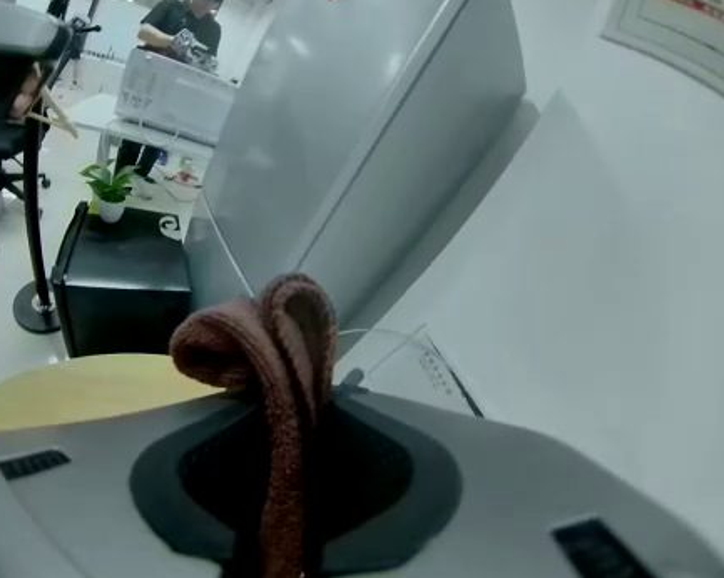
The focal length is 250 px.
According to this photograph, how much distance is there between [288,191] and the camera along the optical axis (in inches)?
16.56

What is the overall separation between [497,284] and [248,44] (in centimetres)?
514.8

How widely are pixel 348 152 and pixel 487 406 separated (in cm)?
53.3

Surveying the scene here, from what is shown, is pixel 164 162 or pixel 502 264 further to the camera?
pixel 164 162

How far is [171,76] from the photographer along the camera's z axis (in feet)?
1.572

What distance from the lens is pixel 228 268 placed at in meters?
0.555

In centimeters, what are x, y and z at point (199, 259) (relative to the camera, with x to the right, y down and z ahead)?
(-48.9, -8.1, 65.5)

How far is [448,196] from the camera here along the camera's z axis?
0.720m

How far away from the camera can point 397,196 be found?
1.729 feet

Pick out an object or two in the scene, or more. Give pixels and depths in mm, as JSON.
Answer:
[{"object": "brown cloth", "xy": [271, 339], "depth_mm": 87}]

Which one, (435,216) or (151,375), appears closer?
(151,375)

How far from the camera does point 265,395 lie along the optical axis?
0.085m

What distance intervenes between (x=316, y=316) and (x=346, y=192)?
35.4 centimetres

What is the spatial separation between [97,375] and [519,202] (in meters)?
0.728

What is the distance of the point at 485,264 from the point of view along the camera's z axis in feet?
1.678

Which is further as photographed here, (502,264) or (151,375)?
(502,264)

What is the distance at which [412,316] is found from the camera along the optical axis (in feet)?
2.033

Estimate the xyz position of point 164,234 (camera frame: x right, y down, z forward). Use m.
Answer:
(-0.669, -0.176, 0.676)
